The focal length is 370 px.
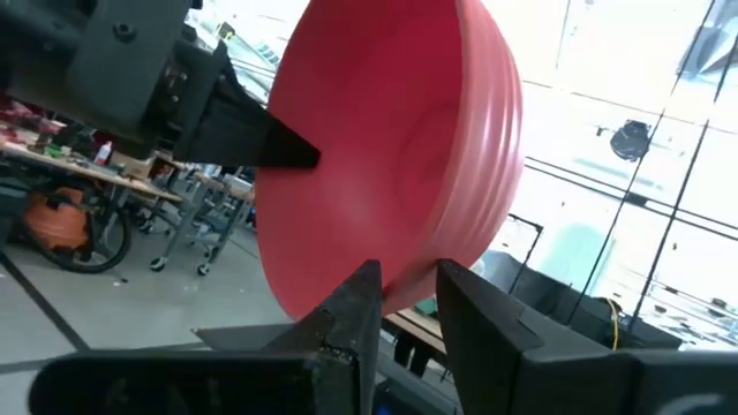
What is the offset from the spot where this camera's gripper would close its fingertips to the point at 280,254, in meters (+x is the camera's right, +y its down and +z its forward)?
(-0.056, 0.004, 0.081)

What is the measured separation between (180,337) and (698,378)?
2.949 meters

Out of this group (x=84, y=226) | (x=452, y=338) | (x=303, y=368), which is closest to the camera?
(x=303, y=368)

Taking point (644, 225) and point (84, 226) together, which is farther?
point (644, 225)

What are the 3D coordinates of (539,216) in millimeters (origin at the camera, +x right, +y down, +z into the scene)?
(1714, 64, 3775)

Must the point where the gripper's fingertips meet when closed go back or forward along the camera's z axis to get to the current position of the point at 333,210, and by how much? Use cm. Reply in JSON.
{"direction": "forward", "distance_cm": 10.1}

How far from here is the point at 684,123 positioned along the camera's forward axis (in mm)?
3339

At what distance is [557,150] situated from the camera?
146.77 inches

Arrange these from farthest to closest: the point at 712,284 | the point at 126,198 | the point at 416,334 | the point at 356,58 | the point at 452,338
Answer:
the point at 712,284, the point at 126,198, the point at 416,334, the point at 356,58, the point at 452,338

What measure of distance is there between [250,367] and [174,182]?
3.727 metres

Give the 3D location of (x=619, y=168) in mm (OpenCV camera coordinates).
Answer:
(2420, -398, 3585)

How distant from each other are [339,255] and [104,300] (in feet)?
9.681

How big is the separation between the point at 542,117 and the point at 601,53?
74.5 cm

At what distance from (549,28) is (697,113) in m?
1.516

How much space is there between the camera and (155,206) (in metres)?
3.538

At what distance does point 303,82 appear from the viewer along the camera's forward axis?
0.209m

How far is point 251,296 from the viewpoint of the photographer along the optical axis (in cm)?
385.1

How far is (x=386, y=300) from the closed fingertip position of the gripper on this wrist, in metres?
0.010

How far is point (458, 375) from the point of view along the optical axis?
86mm

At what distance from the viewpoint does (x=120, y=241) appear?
10.329ft

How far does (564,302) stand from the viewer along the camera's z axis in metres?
2.286

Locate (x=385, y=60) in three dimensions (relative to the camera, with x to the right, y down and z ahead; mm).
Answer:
(8, -80, 200)

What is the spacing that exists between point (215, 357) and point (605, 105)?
4322 millimetres

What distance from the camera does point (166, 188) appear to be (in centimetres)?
325.3

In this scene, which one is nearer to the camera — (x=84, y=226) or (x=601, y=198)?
(x=84, y=226)

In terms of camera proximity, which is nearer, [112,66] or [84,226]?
[112,66]

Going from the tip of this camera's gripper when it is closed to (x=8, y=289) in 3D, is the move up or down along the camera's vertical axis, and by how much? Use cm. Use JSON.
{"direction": "down", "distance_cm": 44.0}
